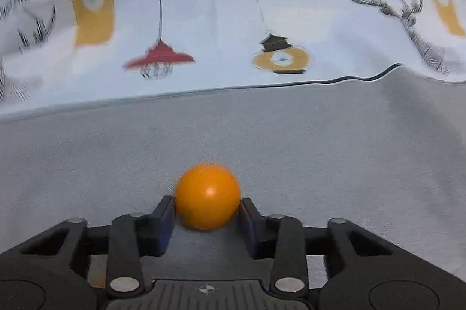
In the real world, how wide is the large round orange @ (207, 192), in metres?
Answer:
0.031 m
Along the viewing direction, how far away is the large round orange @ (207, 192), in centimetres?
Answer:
12.6 cm
